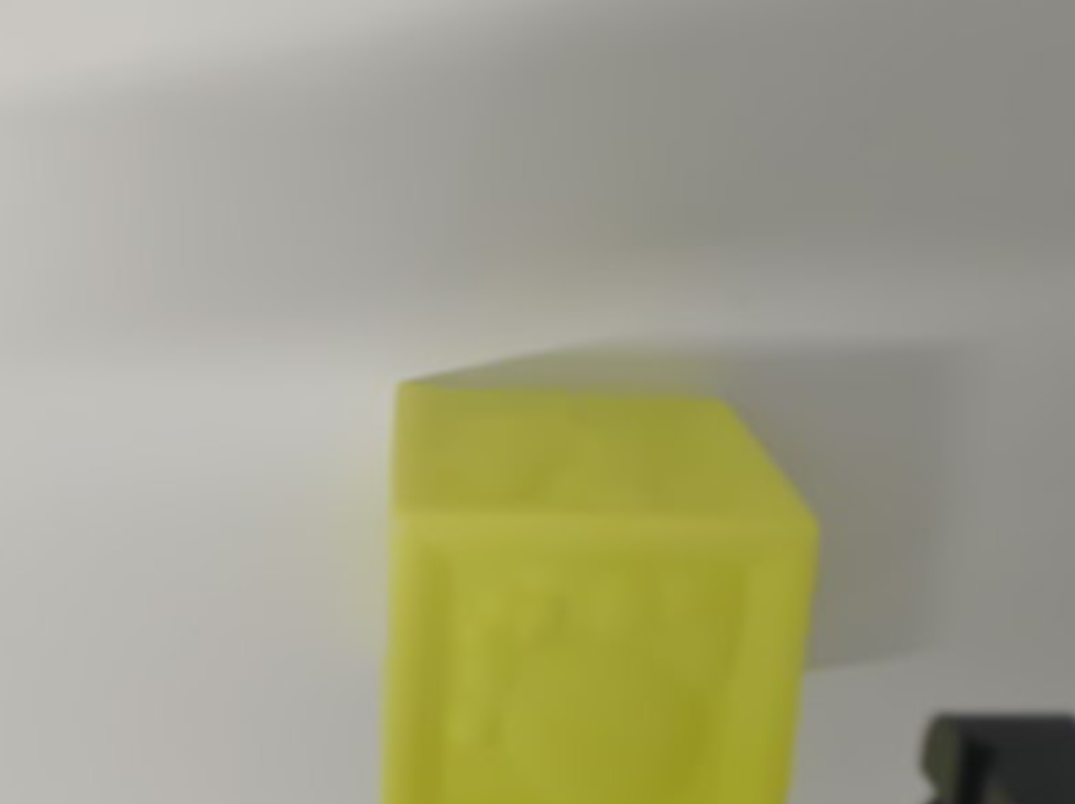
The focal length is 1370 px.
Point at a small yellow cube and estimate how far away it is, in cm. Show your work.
Pixel: (602, 572)
Edges: (391, 625), (805, 646)
Size in the image = √((805 - 391)² + (646 - 625)²) = 415 px
Actual size ≈ 5.3 cm
Depth = focal length · actual size / size in the image = 1370 · 5.3 / 415 = 17.5 cm
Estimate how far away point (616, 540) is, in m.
0.17
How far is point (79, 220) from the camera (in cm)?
21.6
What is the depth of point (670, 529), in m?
0.17
